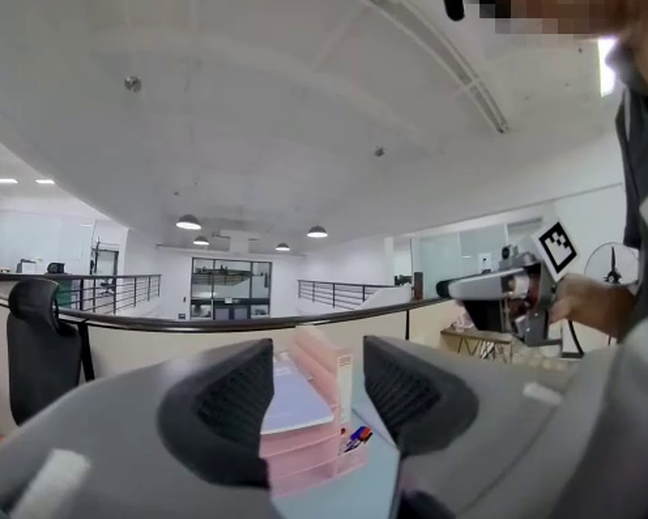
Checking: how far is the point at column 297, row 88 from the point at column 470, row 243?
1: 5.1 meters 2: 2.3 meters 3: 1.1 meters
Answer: 1
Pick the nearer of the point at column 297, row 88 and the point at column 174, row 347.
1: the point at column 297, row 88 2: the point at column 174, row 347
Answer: 2
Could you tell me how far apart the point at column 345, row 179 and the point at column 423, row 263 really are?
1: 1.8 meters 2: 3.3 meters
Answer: 2
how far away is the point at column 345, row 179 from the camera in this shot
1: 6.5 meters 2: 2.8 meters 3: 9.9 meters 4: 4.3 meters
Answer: 4
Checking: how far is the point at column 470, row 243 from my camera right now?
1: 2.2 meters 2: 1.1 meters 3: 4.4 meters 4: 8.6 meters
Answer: 3
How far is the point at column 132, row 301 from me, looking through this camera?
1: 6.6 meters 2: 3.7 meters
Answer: 2
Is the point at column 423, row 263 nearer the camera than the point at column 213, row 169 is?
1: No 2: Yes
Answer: 1
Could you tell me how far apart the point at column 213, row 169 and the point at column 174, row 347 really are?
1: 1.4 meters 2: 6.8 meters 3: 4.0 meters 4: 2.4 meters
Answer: 3
